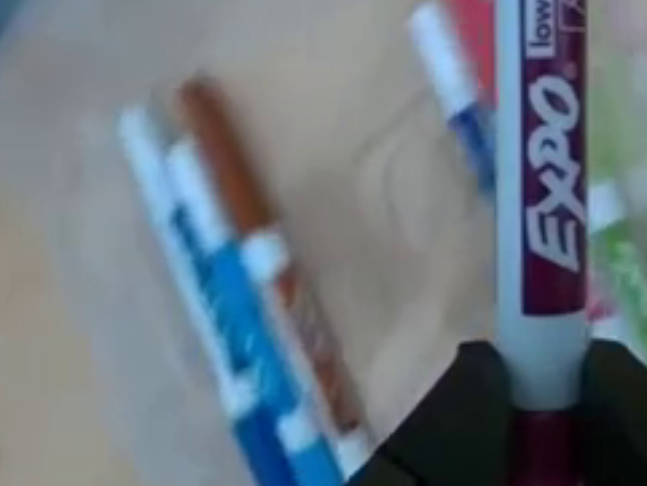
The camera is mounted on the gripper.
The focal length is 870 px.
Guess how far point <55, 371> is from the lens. The depth is 26.7 cm.
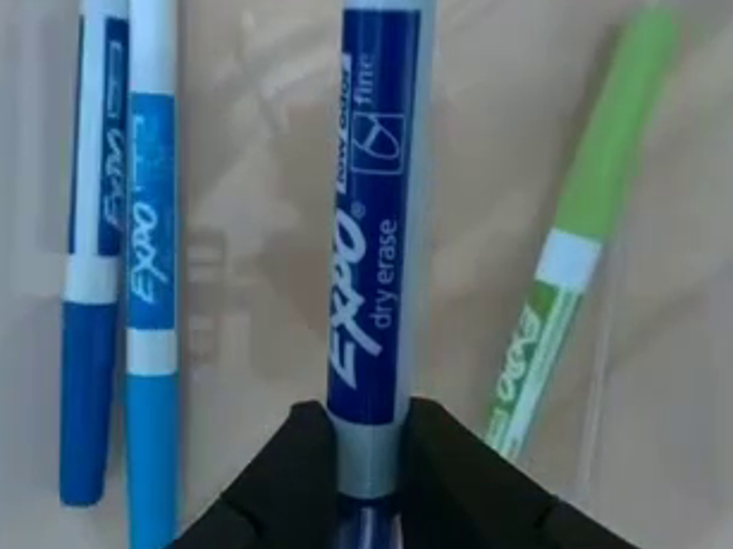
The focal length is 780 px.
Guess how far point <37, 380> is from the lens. The depth is 17.3 cm.
